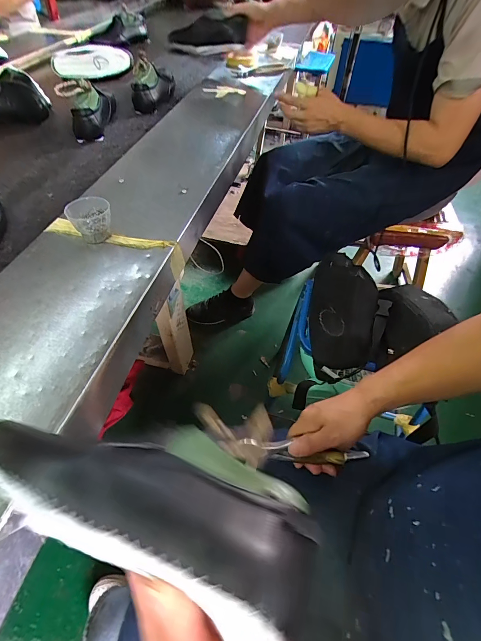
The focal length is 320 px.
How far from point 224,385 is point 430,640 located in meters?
0.908

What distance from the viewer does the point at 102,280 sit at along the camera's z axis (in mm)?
466

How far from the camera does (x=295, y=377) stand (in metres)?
0.987

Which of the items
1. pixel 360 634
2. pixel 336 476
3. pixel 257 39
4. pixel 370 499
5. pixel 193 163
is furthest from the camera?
pixel 257 39

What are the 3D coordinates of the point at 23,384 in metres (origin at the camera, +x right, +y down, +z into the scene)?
(-0.249, 0.073, 0.369)

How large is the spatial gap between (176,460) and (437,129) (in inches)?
34.01

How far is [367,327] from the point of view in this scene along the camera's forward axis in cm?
66.0

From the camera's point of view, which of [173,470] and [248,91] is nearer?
[173,470]

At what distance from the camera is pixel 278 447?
430mm

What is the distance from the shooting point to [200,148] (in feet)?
2.348

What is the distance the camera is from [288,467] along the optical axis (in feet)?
1.459

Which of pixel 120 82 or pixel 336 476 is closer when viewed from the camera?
pixel 336 476

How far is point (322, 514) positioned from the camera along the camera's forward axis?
0.425 m

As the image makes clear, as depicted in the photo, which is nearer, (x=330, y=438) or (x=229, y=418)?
(x=330, y=438)

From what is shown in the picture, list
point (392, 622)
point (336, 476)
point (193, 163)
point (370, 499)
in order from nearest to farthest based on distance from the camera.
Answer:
point (392, 622) → point (370, 499) → point (336, 476) → point (193, 163)

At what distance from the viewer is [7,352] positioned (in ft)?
1.282

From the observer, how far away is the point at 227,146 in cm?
71.8

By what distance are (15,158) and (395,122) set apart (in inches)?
34.93

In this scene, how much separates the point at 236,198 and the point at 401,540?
5.309 feet

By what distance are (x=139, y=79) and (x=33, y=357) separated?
2.875 feet

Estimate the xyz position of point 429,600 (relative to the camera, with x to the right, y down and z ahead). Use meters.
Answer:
(0.146, 0.217, 0.250)

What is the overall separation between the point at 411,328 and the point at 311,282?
23.9 centimetres

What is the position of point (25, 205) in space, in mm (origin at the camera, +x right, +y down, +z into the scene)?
(-447, -239, 669)
